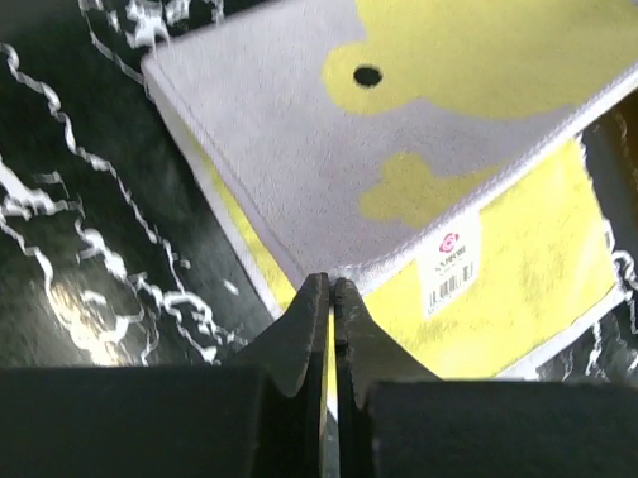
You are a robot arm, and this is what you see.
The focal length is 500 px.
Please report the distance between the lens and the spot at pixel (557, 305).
I'd estimate 356 millimeters.
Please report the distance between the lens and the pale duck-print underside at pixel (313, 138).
I'd estimate 229 millimeters.
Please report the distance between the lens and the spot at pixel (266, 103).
I'd estimate 236 millimeters.
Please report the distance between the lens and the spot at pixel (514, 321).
I'd estimate 344 millimeters.
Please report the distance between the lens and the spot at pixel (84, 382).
I'd estimate 35 millimeters.
